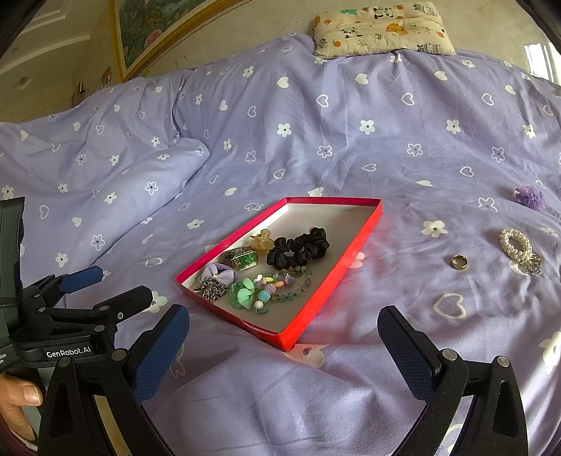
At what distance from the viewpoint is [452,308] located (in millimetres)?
165

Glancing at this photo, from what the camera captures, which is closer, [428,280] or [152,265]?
[428,280]

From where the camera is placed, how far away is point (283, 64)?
563 mm

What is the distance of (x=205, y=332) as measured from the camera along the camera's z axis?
0.643 ft

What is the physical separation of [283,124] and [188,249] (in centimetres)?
44.7

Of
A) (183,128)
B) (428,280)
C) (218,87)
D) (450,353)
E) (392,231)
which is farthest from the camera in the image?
(183,128)

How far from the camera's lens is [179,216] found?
0.577 metres

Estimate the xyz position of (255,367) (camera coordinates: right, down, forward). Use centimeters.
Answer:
(-1.8, 10.0, 14.1)

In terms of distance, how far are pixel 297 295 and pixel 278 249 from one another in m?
0.088

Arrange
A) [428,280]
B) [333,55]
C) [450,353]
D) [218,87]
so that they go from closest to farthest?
[450,353] → [428,280] → [333,55] → [218,87]

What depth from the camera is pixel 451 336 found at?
134 mm

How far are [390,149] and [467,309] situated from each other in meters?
0.462

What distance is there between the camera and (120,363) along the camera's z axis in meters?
0.054

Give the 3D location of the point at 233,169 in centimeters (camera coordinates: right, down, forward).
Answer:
(-15.2, -19.1, 70.7)

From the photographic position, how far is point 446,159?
427mm

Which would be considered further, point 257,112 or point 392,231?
point 257,112

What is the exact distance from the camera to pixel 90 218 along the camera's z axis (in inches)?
19.22

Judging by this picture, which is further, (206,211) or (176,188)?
(176,188)

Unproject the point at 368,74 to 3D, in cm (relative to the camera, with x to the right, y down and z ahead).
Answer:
(24.5, -43.8, 49.9)

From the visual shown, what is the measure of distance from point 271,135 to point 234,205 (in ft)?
0.847

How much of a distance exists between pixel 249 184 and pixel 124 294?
52.3 centimetres

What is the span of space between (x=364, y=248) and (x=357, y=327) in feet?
0.440

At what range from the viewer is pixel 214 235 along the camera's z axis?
1.446 feet
